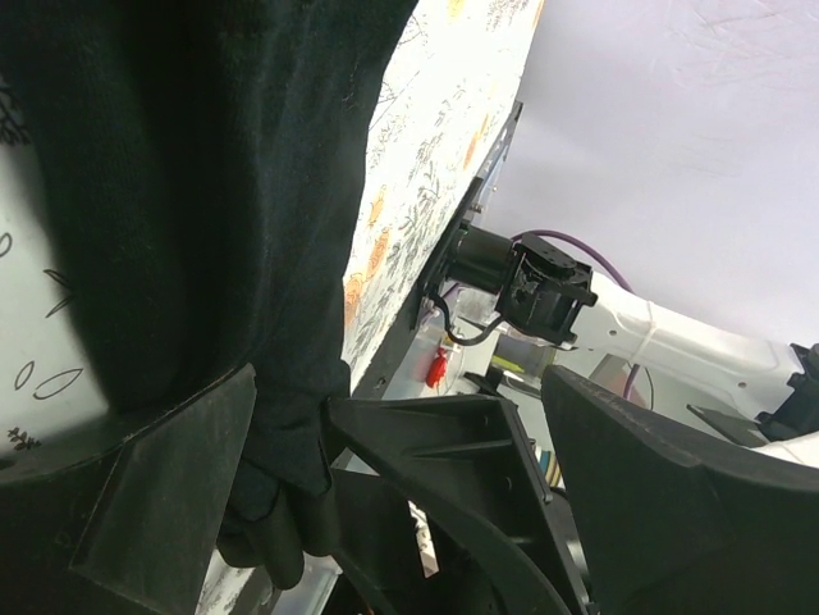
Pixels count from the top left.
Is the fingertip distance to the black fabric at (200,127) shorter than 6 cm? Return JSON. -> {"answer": false}
